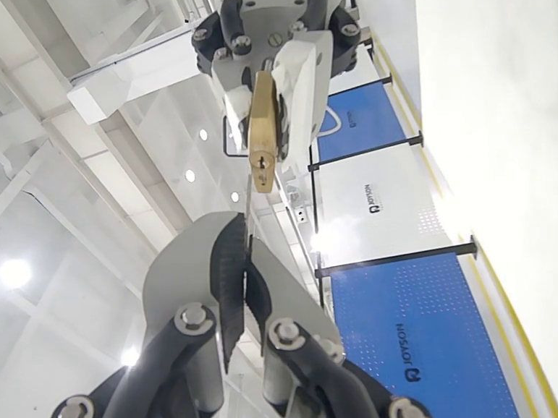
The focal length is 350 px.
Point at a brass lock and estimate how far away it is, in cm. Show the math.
Pixel: (262, 131)
Endpoints: (263, 71), (263, 193)
Size in the image = 193 − 71 = 122 px
True size ≈ 5.2 cm
Depth = focal length × true size / size in the image = 350 × 5.2 / 122 = 14.9 cm
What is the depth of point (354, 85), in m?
4.310
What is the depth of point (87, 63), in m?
3.775
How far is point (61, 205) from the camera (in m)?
3.271
